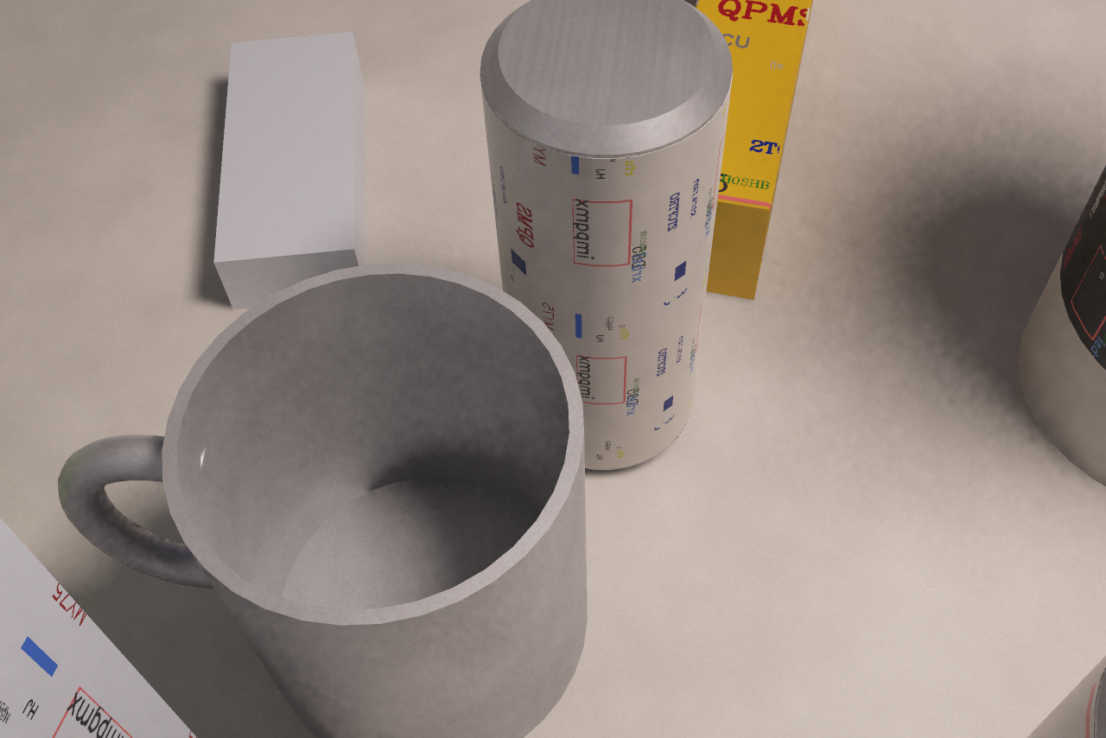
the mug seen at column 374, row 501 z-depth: 33.6 cm.
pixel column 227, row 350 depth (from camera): 25.6 cm.
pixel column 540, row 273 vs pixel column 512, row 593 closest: Pixel column 512, row 593.
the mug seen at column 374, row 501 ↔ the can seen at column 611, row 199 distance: 13.1 cm.
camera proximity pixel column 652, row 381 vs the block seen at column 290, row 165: Pixel column 652, row 381.
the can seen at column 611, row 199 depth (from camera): 24.6 cm.
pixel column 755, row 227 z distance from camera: 34.9 cm.
